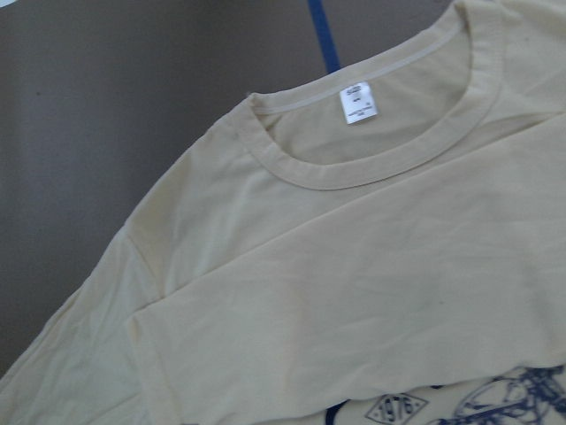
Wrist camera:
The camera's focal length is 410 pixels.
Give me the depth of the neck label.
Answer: around 28.6 cm
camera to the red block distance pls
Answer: not in this picture
